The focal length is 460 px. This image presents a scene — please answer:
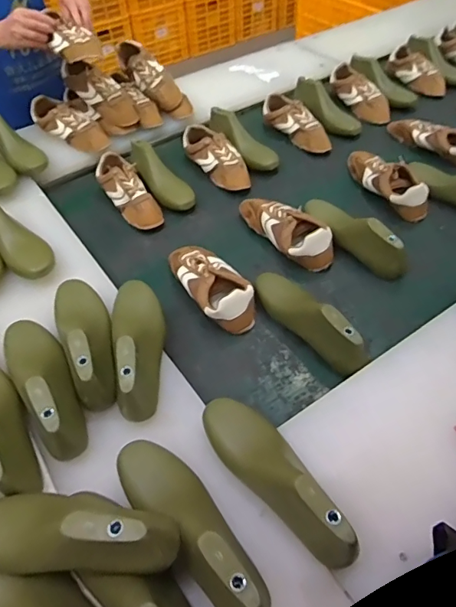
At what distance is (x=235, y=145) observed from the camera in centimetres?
116.6

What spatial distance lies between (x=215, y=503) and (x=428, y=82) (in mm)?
1381

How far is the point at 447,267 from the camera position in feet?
3.05

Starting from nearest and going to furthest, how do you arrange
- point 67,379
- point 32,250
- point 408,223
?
1. point 67,379
2. point 32,250
3. point 408,223

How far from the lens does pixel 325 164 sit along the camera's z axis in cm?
120.4

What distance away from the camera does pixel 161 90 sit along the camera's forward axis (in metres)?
1.23

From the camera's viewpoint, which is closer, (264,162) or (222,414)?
(222,414)

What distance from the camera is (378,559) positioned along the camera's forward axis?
558 millimetres

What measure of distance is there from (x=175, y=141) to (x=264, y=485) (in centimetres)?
105.8

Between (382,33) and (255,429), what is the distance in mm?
1556

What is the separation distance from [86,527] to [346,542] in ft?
0.89

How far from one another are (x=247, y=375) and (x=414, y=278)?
0.39 metres

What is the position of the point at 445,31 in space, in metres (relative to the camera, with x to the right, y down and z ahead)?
(0.747, -0.937, 1.583)

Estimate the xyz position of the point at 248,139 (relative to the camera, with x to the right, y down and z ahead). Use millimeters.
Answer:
(52, -414, 1166)

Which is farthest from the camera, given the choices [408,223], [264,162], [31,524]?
[264,162]

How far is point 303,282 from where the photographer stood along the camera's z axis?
929 mm

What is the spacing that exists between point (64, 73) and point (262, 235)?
0.69 meters

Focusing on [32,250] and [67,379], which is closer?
[67,379]

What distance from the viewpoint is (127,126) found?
3.916 feet

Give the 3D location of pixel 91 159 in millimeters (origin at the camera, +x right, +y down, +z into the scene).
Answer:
(-341, -360, 1156)

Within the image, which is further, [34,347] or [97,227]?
[97,227]

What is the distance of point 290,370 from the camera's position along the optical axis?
788 mm

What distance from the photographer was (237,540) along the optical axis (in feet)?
1.86
